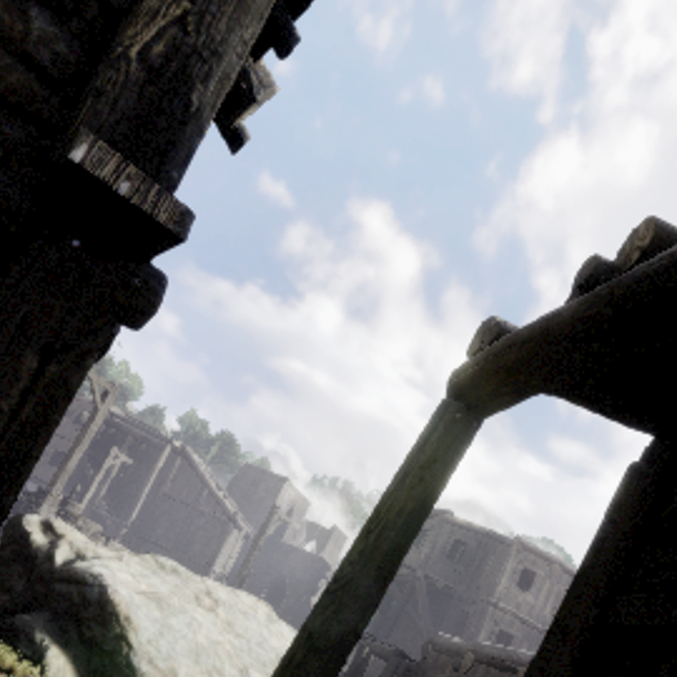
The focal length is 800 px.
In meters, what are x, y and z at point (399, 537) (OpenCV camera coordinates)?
(0.51, 1.69, 6.52)

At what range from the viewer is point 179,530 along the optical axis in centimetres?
4723

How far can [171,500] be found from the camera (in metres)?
48.1

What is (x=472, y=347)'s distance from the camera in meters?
7.33

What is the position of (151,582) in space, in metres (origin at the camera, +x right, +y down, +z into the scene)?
(-2.88, 3.82, 12.11)

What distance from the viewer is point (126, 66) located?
12.3 feet

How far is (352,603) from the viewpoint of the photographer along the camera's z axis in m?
6.32

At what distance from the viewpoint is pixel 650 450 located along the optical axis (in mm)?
7668

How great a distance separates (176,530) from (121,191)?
46680 millimetres

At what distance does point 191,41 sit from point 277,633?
1139 cm

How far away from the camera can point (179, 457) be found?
49.2 meters

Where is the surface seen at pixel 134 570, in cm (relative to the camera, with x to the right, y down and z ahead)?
(-315, 363, 1213)

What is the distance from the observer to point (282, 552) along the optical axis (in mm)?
60215

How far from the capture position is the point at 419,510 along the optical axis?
6617mm
